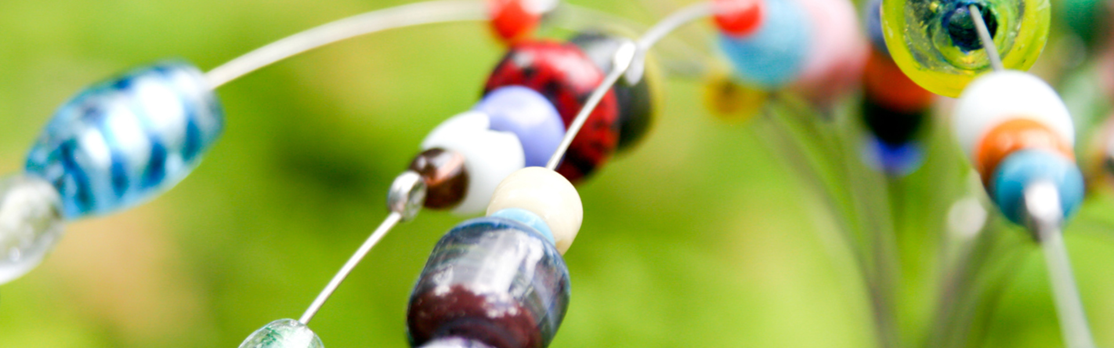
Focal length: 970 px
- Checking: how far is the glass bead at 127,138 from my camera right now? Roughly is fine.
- Roughly 0.09 metres.
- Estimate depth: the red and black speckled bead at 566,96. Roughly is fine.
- Depth: 0.10 metres.
